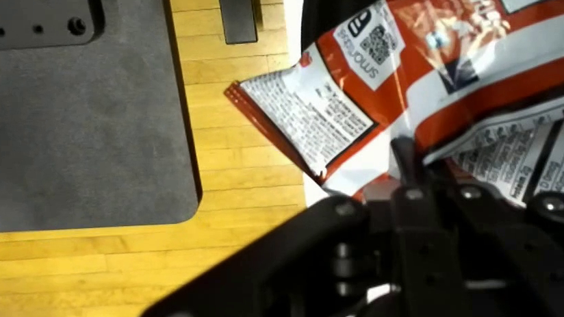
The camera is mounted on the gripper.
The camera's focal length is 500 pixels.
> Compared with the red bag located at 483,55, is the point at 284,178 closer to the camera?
nope
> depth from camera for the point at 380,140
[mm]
166 millimeters
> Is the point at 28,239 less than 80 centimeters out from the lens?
nope
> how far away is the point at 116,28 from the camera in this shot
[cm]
34.1 centimeters
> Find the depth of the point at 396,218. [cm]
11.5 centimeters
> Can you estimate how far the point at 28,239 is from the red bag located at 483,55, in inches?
61.7 inches
